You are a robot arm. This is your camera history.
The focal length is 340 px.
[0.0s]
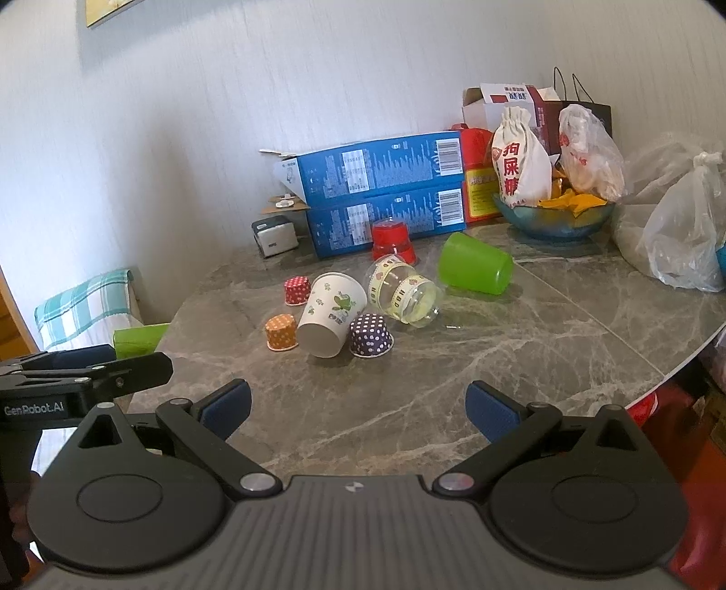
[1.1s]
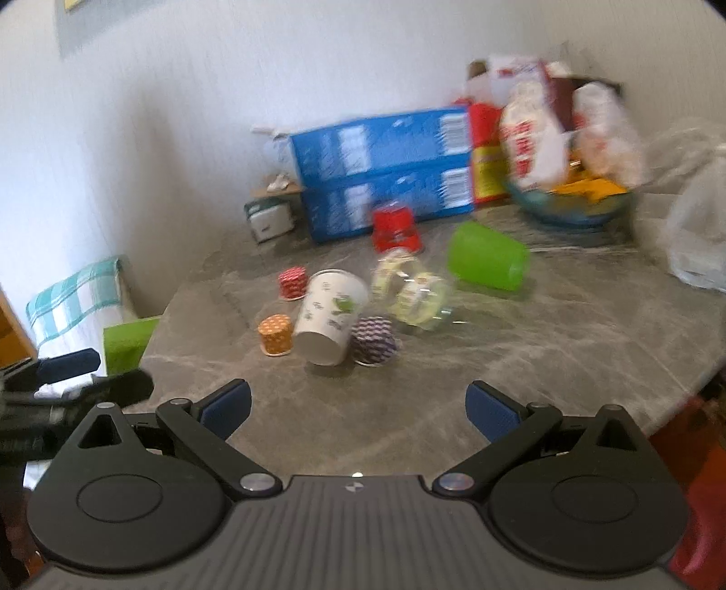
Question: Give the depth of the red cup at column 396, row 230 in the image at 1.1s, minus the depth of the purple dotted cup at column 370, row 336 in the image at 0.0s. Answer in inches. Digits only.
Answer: 5.3

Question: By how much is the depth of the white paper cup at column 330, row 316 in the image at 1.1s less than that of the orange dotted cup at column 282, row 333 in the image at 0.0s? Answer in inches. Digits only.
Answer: 3.2

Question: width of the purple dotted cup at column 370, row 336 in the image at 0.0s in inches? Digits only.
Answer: 1.8

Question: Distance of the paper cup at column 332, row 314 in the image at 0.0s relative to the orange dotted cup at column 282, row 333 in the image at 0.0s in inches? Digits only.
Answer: 3.2

